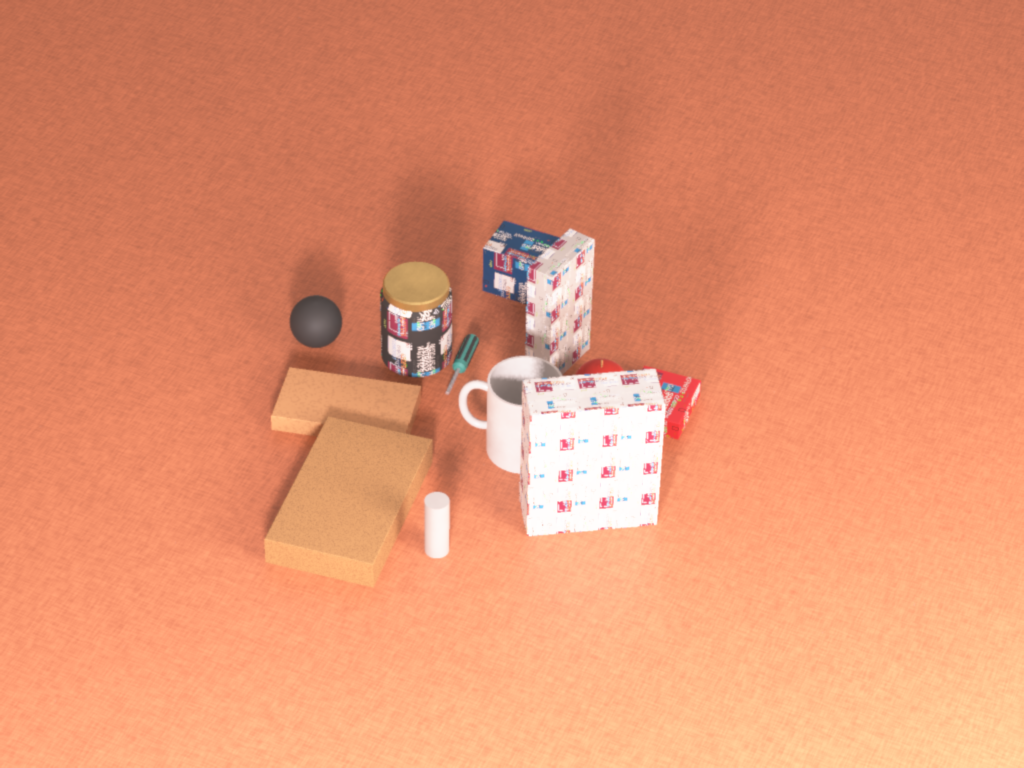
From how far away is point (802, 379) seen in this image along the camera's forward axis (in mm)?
3652

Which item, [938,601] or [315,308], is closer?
[938,601]

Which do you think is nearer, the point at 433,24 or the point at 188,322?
the point at 188,322

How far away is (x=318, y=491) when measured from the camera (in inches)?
135.12

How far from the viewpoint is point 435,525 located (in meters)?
3.373

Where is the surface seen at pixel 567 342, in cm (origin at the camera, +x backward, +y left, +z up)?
(-362.2, -6.9, 5.2)

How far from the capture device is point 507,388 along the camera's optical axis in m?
3.535

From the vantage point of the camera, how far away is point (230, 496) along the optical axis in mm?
3479

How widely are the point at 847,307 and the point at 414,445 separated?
0.634 m

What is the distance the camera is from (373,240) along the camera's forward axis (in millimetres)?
3840

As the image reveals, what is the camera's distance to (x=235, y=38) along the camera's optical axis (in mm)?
4170

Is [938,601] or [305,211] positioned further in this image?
[305,211]

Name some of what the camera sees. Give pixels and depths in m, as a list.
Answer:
- box (560, 301): 3.556 m

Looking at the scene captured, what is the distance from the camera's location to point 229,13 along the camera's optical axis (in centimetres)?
421.6

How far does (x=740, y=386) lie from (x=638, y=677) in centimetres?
51.0

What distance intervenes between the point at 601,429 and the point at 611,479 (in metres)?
0.083

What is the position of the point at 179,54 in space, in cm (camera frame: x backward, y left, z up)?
(-413.9, 47.3, 46.9)

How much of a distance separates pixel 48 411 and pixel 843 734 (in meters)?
1.066
